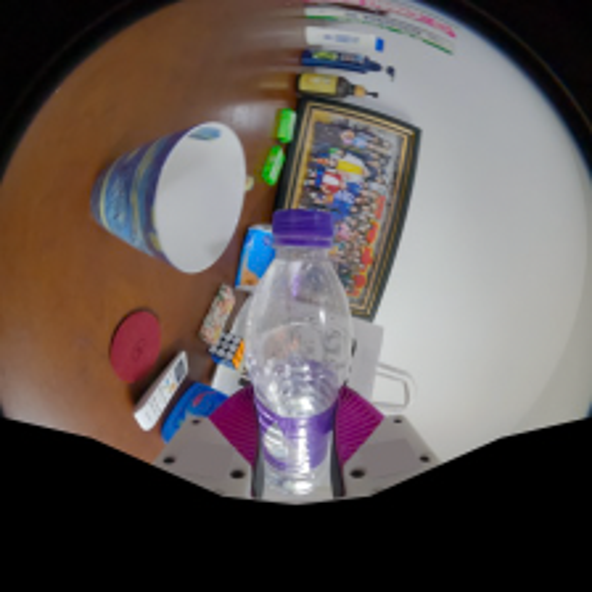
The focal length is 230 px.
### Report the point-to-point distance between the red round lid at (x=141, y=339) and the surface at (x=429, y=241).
73.7 centimetres

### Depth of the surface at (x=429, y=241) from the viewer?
61.2 centimetres

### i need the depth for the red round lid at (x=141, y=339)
22.0 centimetres

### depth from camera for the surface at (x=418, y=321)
71.5 centimetres

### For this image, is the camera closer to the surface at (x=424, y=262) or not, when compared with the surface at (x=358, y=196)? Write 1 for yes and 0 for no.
0

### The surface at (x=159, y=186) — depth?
8.1 centimetres

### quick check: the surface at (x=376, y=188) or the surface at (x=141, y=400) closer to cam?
The surface at (x=141, y=400)

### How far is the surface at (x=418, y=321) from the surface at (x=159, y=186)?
80.7 centimetres

